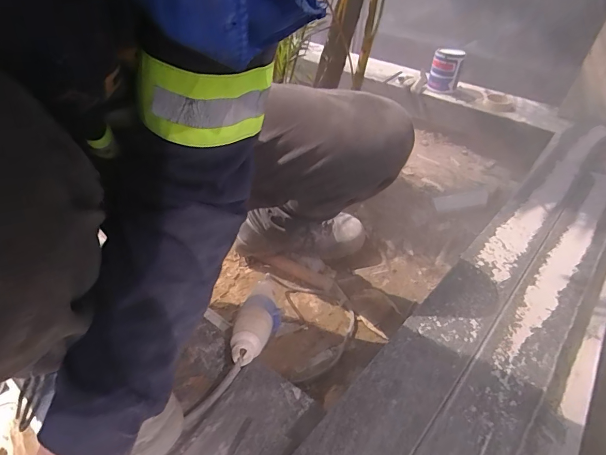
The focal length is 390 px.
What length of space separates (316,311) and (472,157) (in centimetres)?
93.4

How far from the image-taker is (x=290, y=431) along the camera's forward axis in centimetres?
45.1

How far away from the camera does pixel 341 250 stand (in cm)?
86.3

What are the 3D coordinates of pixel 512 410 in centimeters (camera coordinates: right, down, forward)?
(23.6, 20.7, 44.4)

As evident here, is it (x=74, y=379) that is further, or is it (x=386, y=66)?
(x=386, y=66)

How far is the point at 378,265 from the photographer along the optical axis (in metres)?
0.92

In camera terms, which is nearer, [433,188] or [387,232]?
[387,232]

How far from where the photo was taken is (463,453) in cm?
40.2

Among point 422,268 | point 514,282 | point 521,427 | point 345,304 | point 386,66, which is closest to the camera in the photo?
point 521,427

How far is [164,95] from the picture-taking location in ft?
0.79

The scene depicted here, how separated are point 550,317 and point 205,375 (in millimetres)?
475

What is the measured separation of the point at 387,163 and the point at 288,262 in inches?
18.67

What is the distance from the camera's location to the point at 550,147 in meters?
1.09

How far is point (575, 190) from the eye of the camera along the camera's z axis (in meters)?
0.85

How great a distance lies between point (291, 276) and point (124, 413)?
1.997ft

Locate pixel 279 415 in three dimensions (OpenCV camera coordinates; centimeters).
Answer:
(-2.7, 22.1, 46.2)

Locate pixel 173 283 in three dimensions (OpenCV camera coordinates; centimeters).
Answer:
(-9.2, 4.0, 28.2)

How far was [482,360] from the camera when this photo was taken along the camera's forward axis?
494 millimetres

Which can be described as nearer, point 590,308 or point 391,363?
point 391,363

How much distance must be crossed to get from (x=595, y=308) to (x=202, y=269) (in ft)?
2.09

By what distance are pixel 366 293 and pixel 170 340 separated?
1.947 ft

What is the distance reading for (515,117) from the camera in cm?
131.4

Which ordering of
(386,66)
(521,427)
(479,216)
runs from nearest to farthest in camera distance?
1. (521,427)
2. (479,216)
3. (386,66)
